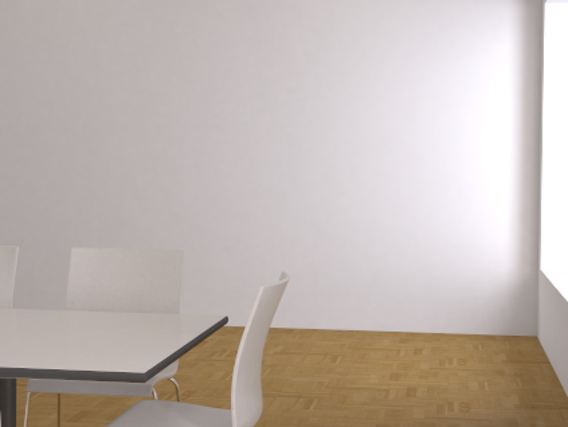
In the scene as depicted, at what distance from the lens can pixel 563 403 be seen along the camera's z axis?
648 centimetres

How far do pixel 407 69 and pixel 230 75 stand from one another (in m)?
1.37

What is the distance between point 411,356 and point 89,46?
357cm

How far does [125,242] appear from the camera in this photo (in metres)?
9.38

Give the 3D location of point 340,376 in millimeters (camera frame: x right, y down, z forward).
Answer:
(338, 979, 7188)

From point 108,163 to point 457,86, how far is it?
278 cm

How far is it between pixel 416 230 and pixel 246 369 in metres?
5.59

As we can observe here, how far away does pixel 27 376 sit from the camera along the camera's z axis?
3.25m

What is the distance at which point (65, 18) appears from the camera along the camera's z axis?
30.7 feet

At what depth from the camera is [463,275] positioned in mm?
9028

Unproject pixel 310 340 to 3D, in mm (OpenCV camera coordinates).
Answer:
(192, 913, 8614)

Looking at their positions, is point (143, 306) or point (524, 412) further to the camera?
point (524, 412)

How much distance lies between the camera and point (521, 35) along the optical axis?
8.89 meters

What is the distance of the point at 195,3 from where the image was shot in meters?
9.22

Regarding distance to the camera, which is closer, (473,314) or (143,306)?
(143,306)

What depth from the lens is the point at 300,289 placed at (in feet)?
30.2

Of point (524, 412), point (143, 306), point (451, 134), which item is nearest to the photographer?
point (143, 306)

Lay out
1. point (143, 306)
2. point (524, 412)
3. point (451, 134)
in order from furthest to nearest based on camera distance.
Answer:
point (451, 134) → point (524, 412) → point (143, 306)

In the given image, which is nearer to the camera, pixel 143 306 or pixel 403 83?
pixel 143 306

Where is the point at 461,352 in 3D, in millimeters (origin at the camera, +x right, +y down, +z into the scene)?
(1206, 945, 8162)

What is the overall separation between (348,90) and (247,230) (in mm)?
1328

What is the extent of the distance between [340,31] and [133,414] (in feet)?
18.7

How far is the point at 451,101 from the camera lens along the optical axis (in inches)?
354
